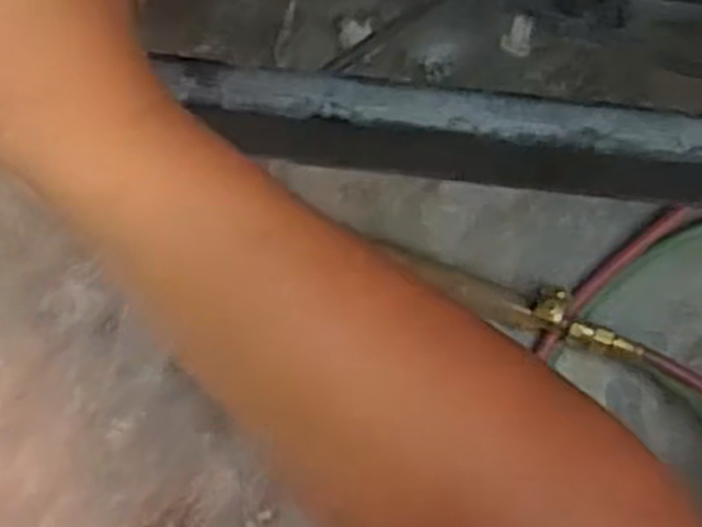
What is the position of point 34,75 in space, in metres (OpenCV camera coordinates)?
(-0.082, -0.049, 0.252)

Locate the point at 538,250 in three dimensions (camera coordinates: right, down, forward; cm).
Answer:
(17.1, -1.2, 85.1)

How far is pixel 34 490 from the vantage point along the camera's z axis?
84.3 cm

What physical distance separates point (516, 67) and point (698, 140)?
17.20 inches

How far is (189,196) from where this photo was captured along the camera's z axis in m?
0.270

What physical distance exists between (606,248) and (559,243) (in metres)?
0.042

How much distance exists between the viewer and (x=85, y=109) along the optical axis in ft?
0.843

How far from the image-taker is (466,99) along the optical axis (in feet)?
1.481

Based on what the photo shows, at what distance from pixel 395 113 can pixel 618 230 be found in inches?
17.38

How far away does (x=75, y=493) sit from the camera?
33.20 inches

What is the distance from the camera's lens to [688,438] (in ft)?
2.591

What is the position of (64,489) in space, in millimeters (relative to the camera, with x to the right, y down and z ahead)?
(-250, 198, 843)

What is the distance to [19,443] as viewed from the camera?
849 mm

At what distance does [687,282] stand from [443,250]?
0.219 m

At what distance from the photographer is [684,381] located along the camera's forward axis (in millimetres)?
795

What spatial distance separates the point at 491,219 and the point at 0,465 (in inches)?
19.10

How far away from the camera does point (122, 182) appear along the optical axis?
266mm
